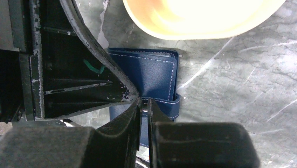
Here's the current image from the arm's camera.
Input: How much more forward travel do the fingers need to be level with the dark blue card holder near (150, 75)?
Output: ~0.019 m
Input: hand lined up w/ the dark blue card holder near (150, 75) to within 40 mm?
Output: Yes
